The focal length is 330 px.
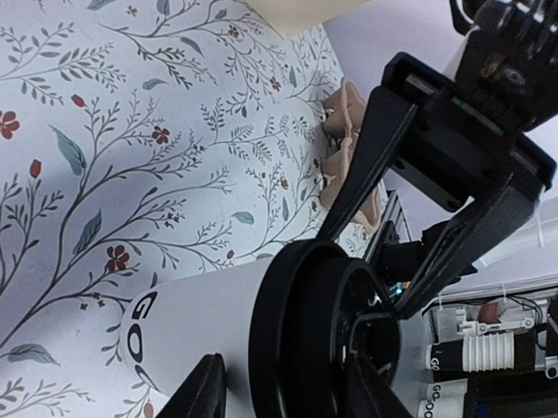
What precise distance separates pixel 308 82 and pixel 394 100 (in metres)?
0.311

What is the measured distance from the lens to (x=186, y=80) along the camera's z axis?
23.7 centimetres

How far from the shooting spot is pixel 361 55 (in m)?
0.566

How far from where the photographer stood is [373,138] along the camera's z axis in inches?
5.37

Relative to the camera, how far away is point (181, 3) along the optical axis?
24.4 cm

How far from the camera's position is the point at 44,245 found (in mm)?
134

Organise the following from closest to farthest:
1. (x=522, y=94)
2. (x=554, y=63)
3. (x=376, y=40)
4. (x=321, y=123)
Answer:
(x=554, y=63)
(x=522, y=94)
(x=321, y=123)
(x=376, y=40)

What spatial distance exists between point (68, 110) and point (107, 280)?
0.098 m

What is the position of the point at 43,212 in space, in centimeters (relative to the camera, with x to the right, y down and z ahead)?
(-11.8, 0.2, 13.7)

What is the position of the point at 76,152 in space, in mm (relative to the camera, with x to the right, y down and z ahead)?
(-112, -31, 157)

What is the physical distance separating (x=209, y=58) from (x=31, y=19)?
0.156 m

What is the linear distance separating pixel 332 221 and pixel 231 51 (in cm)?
22.8

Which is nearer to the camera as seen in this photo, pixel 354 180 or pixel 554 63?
pixel 554 63

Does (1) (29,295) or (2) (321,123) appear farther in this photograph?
(2) (321,123)

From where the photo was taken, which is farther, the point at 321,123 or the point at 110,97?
the point at 321,123

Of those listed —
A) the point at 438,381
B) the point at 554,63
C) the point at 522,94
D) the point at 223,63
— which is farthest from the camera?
the point at 438,381

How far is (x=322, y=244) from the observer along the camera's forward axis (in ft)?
0.369

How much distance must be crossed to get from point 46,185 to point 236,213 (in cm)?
14.5

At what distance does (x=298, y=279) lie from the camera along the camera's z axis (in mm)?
100

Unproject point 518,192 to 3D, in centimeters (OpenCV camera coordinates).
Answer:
(10.2, -0.7, 11.5)

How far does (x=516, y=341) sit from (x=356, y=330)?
2.474 ft

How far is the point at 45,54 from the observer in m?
0.143

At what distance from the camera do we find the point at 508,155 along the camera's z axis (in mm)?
121
